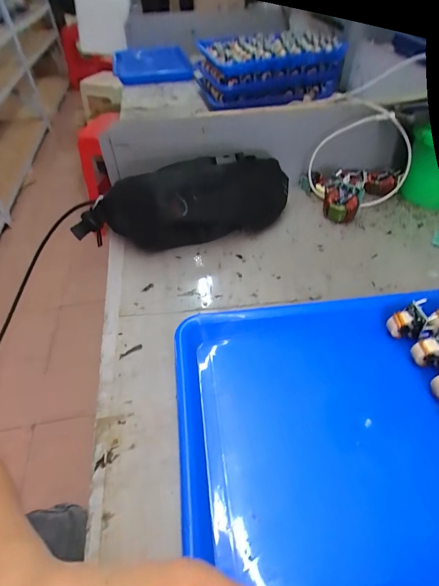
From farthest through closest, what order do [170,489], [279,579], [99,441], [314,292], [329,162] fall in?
1. [329,162]
2. [314,292]
3. [99,441]
4. [170,489]
5. [279,579]

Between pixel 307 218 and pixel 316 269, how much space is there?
116 millimetres

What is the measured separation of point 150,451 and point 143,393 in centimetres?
5.7

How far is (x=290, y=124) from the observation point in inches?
19.32

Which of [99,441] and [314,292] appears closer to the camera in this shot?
[99,441]

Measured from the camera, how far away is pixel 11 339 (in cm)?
124.2

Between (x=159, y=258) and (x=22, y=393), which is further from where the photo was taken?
(x=22, y=393)

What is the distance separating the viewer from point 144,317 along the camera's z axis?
394mm

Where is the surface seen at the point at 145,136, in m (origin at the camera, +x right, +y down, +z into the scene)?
(-0.107, -0.226, 0.478)

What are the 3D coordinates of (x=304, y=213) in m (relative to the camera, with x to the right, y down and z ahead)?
(0.134, -0.124, 0.520)

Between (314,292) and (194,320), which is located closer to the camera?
(194,320)

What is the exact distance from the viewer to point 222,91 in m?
0.753

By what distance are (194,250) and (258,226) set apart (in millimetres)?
107

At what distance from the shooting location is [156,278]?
434mm

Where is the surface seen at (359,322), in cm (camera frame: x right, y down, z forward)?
(14.8, 3.1, 35.0)

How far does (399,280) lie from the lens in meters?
0.420

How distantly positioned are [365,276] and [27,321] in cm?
127.0

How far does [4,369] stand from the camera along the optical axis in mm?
1209

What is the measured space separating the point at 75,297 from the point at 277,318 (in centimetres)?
115.8

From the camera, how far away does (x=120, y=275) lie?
427 millimetres

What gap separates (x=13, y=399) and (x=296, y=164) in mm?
1286

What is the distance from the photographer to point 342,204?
1.587 ft

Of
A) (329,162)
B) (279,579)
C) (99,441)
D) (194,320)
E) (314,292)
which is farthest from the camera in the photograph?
(329,162)
